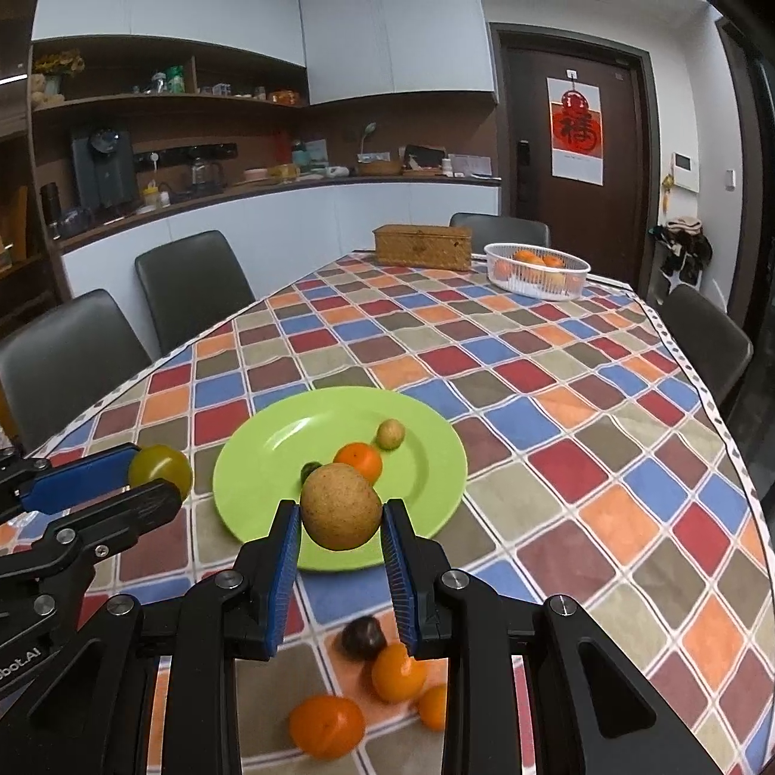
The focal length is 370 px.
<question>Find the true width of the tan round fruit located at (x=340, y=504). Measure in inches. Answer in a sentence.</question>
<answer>I'd say 1in.</answer>
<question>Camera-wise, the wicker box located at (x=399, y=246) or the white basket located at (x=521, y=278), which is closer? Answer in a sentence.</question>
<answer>The white basket is nearer the lens.</answer>
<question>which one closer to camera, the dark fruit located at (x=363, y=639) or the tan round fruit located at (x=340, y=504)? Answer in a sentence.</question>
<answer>The tan round fruit is nearer the lens.</answer>
